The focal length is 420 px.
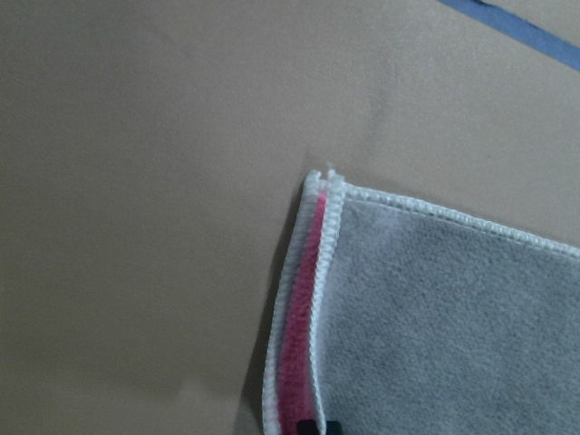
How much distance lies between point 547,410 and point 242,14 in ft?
0.702

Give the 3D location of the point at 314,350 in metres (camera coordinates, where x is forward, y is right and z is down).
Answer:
(0.165, 0.009, 0.051)

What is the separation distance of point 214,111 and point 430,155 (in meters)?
0.091

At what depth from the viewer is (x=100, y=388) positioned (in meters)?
0.155

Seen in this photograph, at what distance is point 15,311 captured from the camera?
0.490ft

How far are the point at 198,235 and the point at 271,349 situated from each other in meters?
0.053

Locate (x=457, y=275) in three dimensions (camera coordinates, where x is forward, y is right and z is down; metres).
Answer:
(0.179, 0.071, 0.023)

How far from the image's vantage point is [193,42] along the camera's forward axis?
16.1 cm

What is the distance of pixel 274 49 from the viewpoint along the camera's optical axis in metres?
0.167

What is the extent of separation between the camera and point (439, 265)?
0.177m

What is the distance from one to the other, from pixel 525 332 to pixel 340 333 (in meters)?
0.086

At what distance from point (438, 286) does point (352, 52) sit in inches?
4.08

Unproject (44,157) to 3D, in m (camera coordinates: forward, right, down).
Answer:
(0.151, -0.088, -0.023)

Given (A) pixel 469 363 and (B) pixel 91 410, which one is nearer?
(B) pixel 91 410

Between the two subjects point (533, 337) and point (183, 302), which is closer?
point (183, 302)

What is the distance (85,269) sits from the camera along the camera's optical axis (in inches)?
6.05

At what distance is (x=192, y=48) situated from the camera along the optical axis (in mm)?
161

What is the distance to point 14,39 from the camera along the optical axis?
149mm

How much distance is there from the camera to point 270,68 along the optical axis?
0.167 m

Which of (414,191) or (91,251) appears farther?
(414,191)
